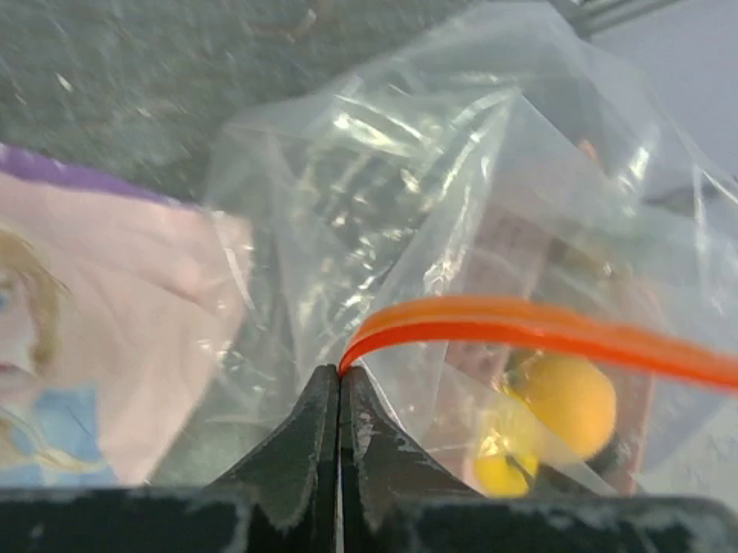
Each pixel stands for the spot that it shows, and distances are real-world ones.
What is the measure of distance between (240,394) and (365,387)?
175 mm

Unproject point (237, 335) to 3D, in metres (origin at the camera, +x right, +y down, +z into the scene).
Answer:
(-0.062, 0.028, 0.276)

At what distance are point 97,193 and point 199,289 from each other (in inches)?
2.24

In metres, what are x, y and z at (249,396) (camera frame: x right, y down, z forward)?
(-0.059, 0.060, 0.292)

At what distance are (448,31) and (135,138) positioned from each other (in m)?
0.305

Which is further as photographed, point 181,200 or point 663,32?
point 663,32

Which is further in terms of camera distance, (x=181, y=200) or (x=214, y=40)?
(x=214, y=40)

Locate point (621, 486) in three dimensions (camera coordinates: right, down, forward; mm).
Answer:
(190, 159, 448)

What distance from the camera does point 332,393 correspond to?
0.123 m

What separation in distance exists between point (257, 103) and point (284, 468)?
268 millimetres

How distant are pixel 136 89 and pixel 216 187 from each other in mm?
56

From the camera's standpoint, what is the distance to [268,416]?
29.9 cm

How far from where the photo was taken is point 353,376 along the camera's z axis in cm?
13.6

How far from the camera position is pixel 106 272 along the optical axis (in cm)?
21.6

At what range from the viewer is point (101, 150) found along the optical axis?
0.821 feet

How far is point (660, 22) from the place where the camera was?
28.48 inches

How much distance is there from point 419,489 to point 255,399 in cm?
22.9

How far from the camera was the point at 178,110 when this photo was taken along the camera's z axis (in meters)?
0.281

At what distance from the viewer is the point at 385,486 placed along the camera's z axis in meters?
0.077

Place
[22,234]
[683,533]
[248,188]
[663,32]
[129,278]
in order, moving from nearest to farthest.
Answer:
[683,533] < [22,234] < [129,278] < [248,188] < [663,32]

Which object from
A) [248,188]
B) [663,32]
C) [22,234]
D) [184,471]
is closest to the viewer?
[22,234]

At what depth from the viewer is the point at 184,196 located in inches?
10.94
